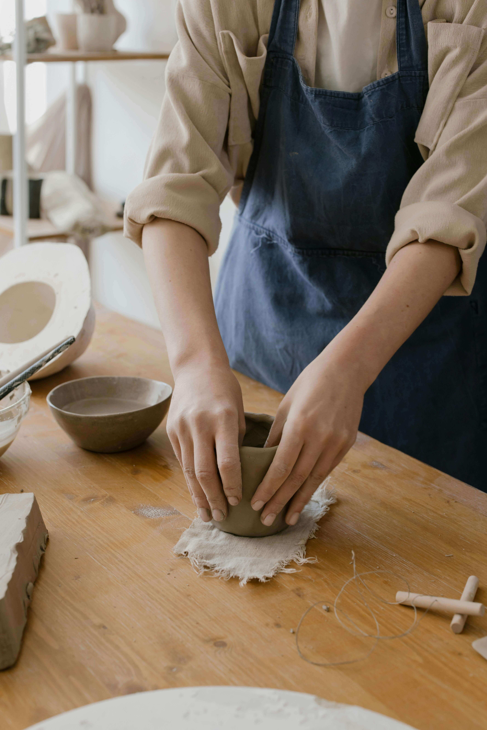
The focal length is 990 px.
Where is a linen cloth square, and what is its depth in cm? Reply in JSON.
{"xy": [254, 549], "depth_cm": 104.3}
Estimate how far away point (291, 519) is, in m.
1.058
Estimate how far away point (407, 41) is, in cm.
129.1
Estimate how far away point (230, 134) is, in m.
1.358
